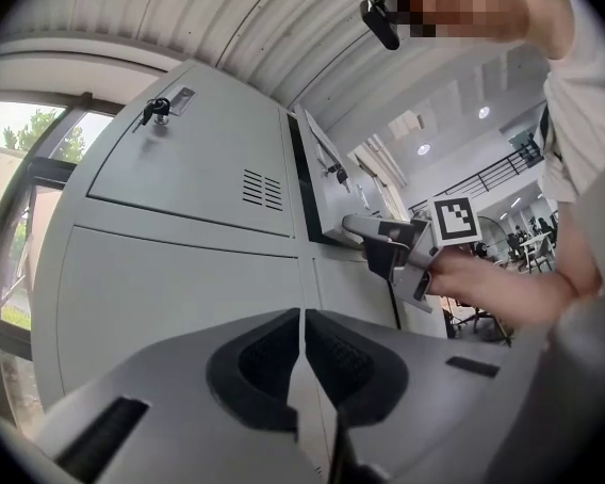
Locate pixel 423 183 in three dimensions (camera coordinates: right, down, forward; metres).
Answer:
(4.397, -2.054, 4.810)

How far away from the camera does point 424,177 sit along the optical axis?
187.45 inches

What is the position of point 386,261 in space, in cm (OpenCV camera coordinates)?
(13.8, 3.4, 24.8)

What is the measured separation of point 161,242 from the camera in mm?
121

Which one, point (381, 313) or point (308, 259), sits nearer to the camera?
point (308, 259)

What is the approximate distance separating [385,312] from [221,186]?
16.88 inches

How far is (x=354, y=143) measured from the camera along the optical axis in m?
1.42

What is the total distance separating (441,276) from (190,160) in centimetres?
37.2

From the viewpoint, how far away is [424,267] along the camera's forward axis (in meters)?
0.18

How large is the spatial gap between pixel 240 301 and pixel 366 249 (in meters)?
0.21

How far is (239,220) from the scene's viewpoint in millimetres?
188

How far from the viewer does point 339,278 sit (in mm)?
280

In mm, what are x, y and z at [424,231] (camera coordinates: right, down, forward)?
(150, -11, 170)

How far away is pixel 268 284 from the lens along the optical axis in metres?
0.18

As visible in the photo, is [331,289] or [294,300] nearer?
[294,300]

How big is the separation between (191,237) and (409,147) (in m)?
6.31

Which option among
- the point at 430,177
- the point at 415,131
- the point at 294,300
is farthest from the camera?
the point at 430,177

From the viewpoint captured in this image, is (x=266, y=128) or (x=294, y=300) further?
(x=266, y=128)

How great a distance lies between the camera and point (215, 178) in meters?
0.18

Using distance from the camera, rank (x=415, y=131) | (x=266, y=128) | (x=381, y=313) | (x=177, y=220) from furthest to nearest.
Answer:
(x=415, y=131)
(x=381, y=313)
(x=266, y=128)
(x=177, y=220)

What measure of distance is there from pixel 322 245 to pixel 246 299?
162 millimetres

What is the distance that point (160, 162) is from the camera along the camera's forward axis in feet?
0.44

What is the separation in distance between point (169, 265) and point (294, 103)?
5.496 ft
